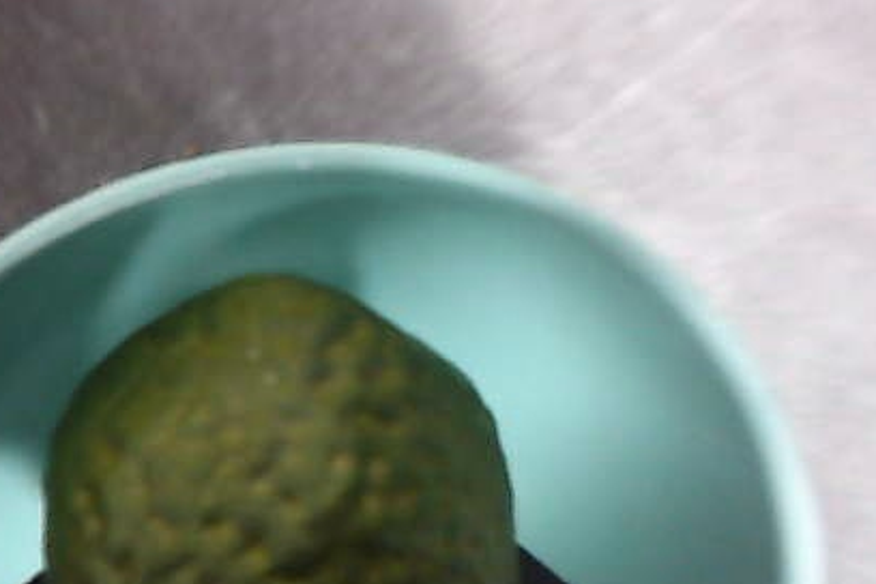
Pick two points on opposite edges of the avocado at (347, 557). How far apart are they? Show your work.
Physical span ≈ 4.4 cm
Edge pixels: (48, 557), (516, 557)
Apparent span = 516 - 48 = 468 px
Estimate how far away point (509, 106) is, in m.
0.161
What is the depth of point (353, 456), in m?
0.082
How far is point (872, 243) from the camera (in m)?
0.177
